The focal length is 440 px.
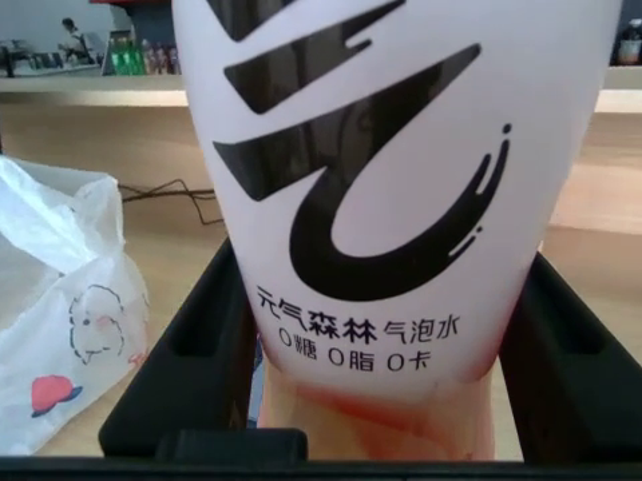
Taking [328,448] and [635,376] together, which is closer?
[635,376]

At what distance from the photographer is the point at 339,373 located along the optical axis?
8.3 centimetres

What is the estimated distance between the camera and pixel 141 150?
0.70 meters

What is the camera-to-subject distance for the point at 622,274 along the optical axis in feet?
1.33

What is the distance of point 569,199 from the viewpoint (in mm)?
486

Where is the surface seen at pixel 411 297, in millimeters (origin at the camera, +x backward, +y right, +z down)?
(-71, 15, 9)

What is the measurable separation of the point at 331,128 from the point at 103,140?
0.76m

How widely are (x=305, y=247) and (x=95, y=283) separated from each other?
332 mm

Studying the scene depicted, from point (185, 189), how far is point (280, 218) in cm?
65.5

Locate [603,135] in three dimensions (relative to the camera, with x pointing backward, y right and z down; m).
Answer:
(-0.436, 0.294, -0.109)

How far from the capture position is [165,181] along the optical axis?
2.307 ft

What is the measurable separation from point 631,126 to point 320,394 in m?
0.48

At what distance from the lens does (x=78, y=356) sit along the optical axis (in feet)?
1.01

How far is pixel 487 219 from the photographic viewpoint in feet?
0.21

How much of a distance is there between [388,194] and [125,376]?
1.117ft

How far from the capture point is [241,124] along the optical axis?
0.06 meters

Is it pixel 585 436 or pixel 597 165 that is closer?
pixel 585 436

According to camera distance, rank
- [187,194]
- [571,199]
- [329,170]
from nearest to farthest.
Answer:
[329,170] < [571,199] < [187,194]

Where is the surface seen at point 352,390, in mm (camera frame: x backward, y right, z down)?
(-84, 6, 29)

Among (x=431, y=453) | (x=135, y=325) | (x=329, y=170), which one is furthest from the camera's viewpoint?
(x=135, y=325)

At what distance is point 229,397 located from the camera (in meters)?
0.08

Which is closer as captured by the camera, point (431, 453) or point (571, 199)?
point (431, 453)

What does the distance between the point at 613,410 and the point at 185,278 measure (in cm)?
45.5
